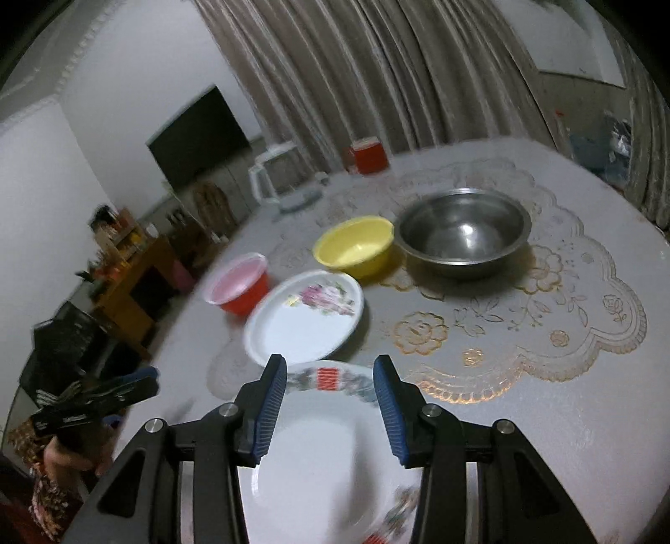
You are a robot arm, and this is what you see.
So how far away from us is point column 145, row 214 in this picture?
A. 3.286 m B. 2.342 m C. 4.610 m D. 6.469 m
B.
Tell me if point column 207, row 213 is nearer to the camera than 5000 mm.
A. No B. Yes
B.
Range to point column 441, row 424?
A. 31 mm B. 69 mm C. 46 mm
B.
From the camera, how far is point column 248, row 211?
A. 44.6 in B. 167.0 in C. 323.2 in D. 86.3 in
D.
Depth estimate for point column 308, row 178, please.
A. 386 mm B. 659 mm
B.
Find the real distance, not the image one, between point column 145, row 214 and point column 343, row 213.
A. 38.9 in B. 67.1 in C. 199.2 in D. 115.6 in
D.
